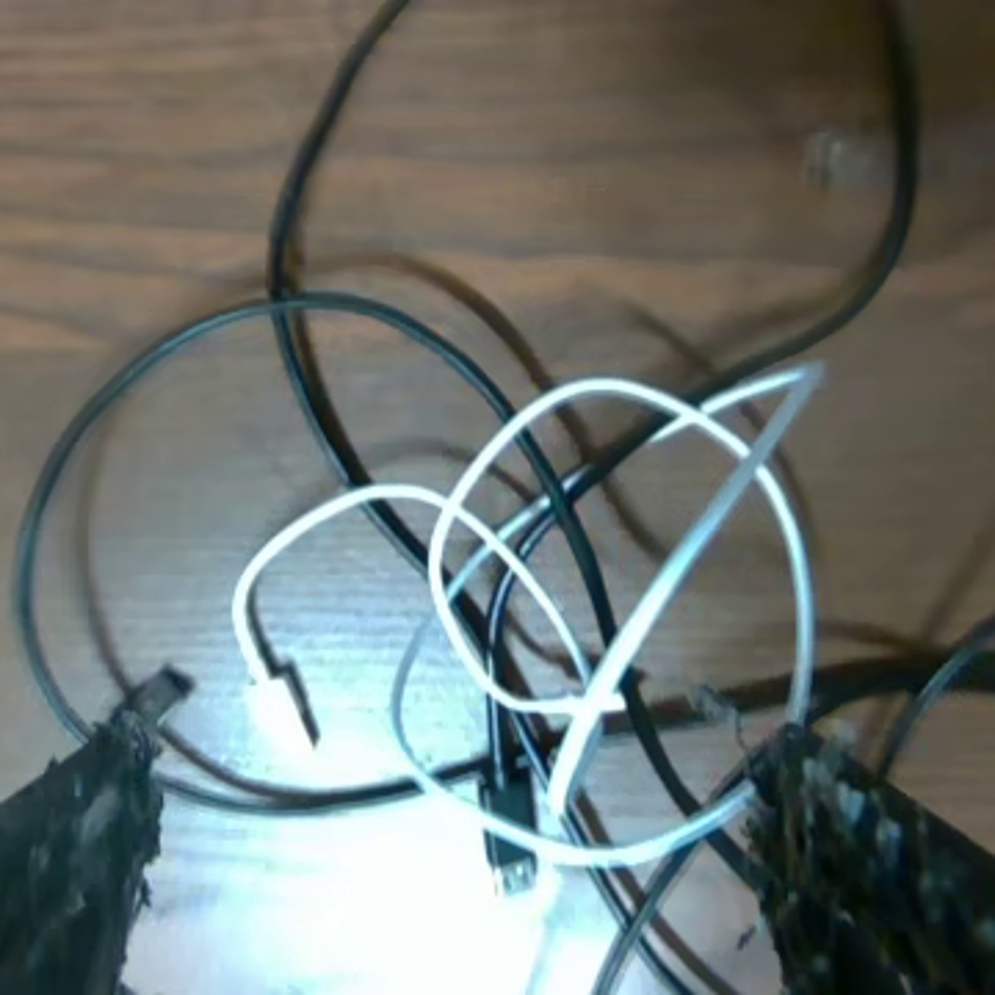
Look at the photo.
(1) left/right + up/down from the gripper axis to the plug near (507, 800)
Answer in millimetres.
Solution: Go 21 millimetres to the right and 127 millimetres down.
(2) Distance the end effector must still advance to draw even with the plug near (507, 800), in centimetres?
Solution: Around 13.8 centimetres forward.
